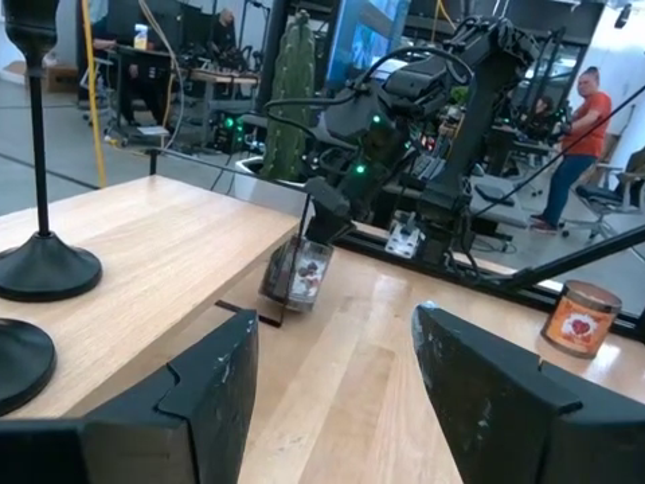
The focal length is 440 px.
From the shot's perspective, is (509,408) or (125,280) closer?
(509,408)

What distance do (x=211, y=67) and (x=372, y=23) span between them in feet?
14.799

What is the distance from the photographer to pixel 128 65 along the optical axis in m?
4.805

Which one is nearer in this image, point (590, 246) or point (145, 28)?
point (590, 246)

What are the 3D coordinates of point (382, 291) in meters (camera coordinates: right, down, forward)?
(0.094, 0.079, 0.710)

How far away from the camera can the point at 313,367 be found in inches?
19.26

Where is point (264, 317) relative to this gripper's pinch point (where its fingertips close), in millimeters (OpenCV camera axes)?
(-79, 78, 447)

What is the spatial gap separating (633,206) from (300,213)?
524.6cm

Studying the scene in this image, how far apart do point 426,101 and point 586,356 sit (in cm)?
43.8

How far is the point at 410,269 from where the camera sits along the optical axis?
2.687 ft

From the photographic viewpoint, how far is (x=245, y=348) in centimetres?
8.6

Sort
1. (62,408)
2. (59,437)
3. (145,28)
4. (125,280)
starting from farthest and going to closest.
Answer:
1. (145,28)
2. (125,280)
3. (62,408)
4. (59,437)

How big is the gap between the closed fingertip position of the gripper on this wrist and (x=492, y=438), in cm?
4.6

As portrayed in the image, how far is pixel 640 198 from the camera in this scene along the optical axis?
4.600 meters

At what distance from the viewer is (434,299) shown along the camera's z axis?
2.386 feet

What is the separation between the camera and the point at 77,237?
331mm

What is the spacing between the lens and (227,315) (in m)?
0.543

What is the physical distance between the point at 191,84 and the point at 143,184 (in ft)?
17.355

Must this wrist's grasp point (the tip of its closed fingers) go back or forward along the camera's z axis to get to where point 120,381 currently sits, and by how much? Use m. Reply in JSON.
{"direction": "forward", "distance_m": 0.109}

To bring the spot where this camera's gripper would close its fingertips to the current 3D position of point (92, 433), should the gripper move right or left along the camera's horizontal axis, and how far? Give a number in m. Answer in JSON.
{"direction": "left", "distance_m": 0.022}

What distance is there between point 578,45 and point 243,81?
3751mm

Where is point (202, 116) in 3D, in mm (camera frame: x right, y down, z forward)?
(-1498, -1555, 5299)

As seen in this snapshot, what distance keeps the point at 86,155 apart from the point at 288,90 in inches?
161.57

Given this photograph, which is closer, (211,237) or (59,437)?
(59,437)

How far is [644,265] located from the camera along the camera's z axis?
13.220 ft

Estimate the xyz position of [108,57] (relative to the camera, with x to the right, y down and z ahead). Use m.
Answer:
(-2.438, -2.099, 4.765)

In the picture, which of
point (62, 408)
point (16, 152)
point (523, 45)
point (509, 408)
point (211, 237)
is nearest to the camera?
point (509, 408)
